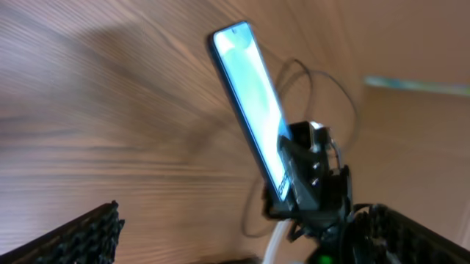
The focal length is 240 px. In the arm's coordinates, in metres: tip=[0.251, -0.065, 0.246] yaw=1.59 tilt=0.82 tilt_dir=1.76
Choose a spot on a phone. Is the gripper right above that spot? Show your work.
Phone: pixel (233, 48)
Spot straight below the gripper: (66, 110)
Offset right in the picture ≈ 0.084 m
Offset up in the picture ≈ 0.063 m
Picture right, in the arm's axes = (cos(yaw), sin(yaw)) = (cos(1.59), sin(1.59)) = (-0.019, 1.000)
Picture up, in the arm's axes = (-sin(yaw), cos(yaw)) = (-1.000, -0.019)
Move = offset right × picture right + offset up × picture up = 0.084 × (-0.019, 1.000) + 0.063 × (-1.000, -0.019) = (-0.065, 0.083) m
Target = tip + move = (0.251, -0.065) + (-0.065, 0.083) = (0.186, 0.018) m
Distance to move = √((-0.065)² + 0.083²) = 0.105 m
Lined up (within 0.02 m)? 0.105 ≥ 0.02, so no
